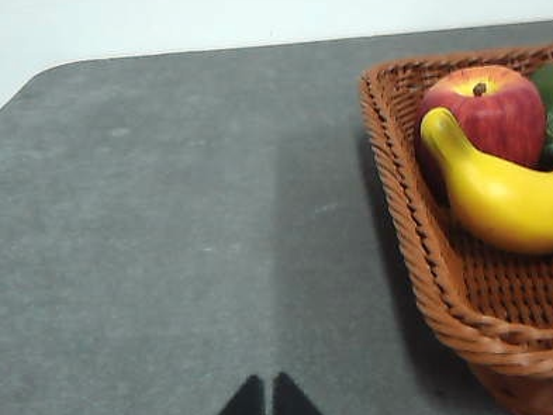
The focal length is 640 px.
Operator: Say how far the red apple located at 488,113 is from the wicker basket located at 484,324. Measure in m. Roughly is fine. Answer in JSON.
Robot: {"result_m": 0.16}
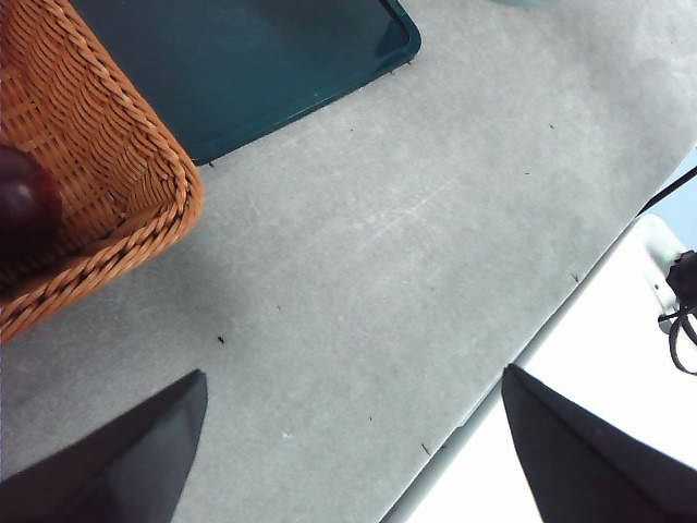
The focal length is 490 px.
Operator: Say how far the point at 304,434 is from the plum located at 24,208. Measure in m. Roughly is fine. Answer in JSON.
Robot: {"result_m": 0.20}
